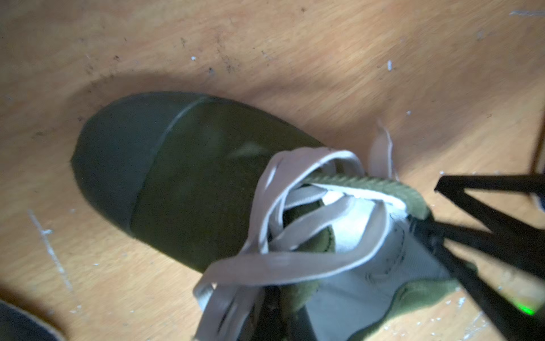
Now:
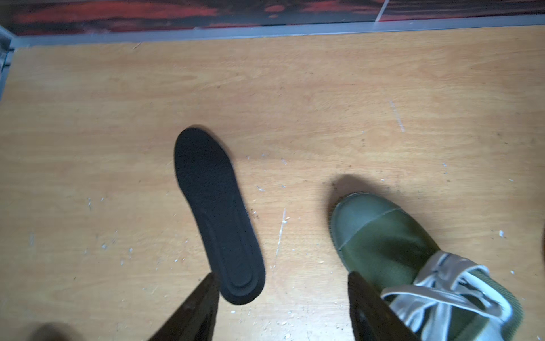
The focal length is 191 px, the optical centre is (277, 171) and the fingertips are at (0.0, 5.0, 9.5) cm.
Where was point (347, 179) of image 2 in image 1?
[123, 87]
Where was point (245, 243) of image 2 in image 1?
out of view
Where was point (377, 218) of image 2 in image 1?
[166, 138]
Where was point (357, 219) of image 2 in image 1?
[131, 158]
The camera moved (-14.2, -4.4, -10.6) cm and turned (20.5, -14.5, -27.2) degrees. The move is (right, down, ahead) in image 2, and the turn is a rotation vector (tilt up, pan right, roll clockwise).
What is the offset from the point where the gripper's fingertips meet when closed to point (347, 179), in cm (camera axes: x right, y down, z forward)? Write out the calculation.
Match in image 1: (123, 87)
Lens distortion: small
With the camera's turn undone = (123, 87) rotated by (-20.5, 14.5, 27.2) degrees = (229, 127)
Disparity in x = 229 − 347 = -118 px
Pixels from centre = 229 − 277 = -48 px
Depth = (focal length × move right − pixels from centre × move ahead) / disparity = (191 × (-14.2) − (-48) × (-10.6)) / (-118) = (-2712.2 − 508.8) / (-118) = -3221 / (-118) = 27.3 cm
Right of the camera = (x − centre x) × depth / focal length = (347 − 277) × 27.3 / 191 = 10.0 cm
Down from the camera = (y − centre y) × depth / focal length = (179 − 171) × 27.3 / 191 = 1.1 cm
From the fingertips = (right, down, depth) − fingertips = (10.0, 1.1, 27.3) − (0.0, 5.0, 9.5) = (10.0, -3.9, 17.8) cm
Between the fingers? no
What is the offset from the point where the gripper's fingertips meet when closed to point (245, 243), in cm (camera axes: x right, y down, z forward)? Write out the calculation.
Match in image 1: out of view, so can't triangulate
Estimated depth ≈ 25.3 cm
Right of the camera ≈ -4.2 cm
Down from the camera ≈ 8.8 cm
From the fingertips = (right, down, depth) − fingertips = (-4.2, 8.8, 25.3) − (0.0, 5.0, 9.5) = (-4.2, 3.8, 15.8) cm
Between the fingers? no
